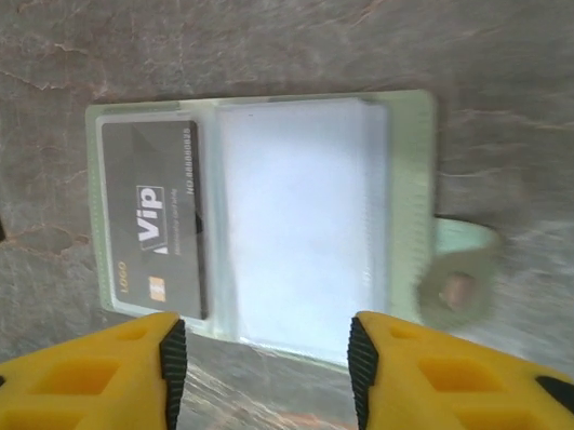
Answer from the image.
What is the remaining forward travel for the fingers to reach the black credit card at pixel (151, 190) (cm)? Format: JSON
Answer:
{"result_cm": 9.5}
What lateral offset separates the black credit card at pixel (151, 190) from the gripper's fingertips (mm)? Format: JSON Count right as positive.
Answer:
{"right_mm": -50}
